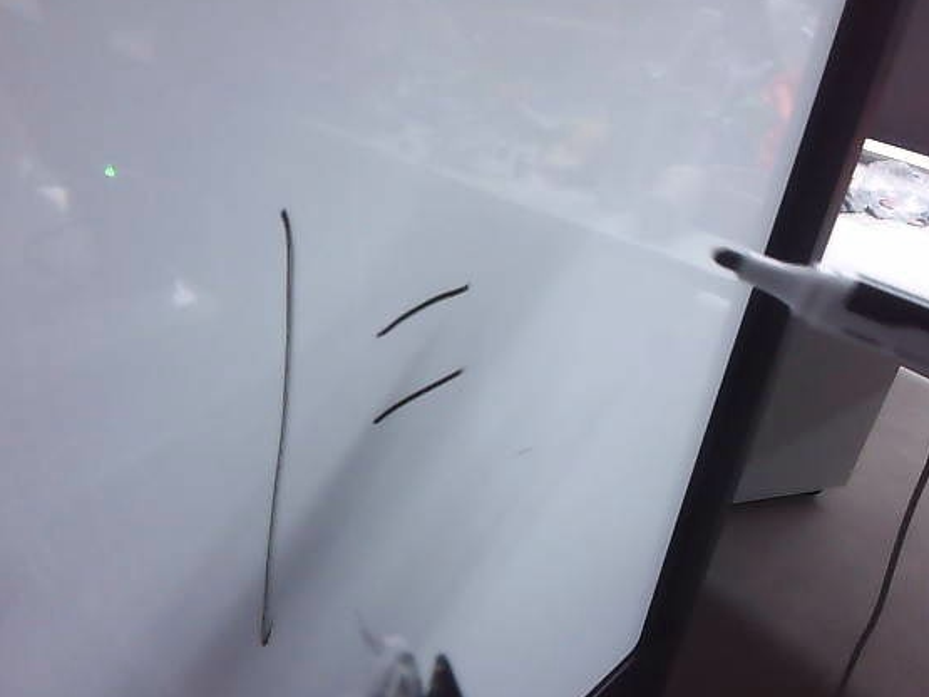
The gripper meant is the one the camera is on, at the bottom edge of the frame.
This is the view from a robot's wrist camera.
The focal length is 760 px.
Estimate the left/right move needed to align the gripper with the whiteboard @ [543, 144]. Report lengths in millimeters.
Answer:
Right by 22 mm
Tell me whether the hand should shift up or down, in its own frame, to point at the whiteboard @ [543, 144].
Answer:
Up
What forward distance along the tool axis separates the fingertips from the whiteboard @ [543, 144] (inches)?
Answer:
5.9 in
